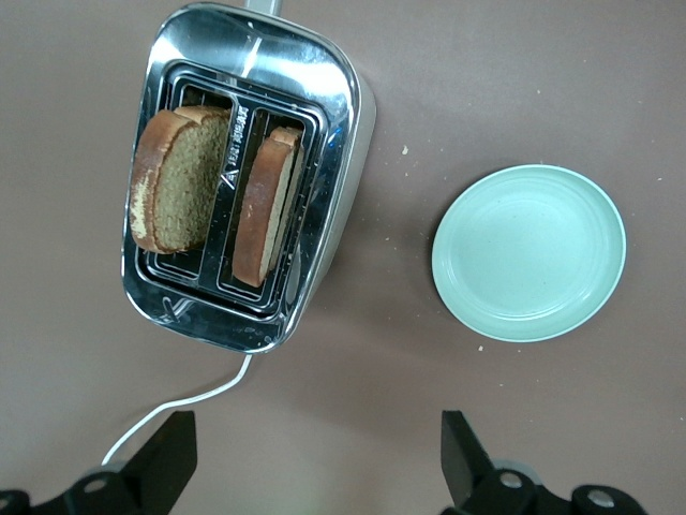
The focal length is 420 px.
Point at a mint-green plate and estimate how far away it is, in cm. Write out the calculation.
Pixel: (527, 260)
Edge pixels: (433, 253), (625, 253)
Apparent size = 625 - 433 = 192 px
Actual size ≈ 19.8 cm
Depth = focal length · actual size / apparent size = 420 · 19.8 / 192 = 43.3 cm
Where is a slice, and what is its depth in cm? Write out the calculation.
Pixel: (179, 152)
Edge pixels: (161, 252), (188, 106)
Apparent size = √((188 - 161)² + (252 - 106)²) = 148 px
Actual size ≈ 10.1 cm
Depth = focal length · actual size / apparent size = 420 · 10.1 / 148 = 28.7 cm
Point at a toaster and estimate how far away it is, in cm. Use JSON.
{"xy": [247, 61], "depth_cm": 26.9}
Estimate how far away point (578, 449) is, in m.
0.534
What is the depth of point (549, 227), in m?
0.448
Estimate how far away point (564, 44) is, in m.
0.402
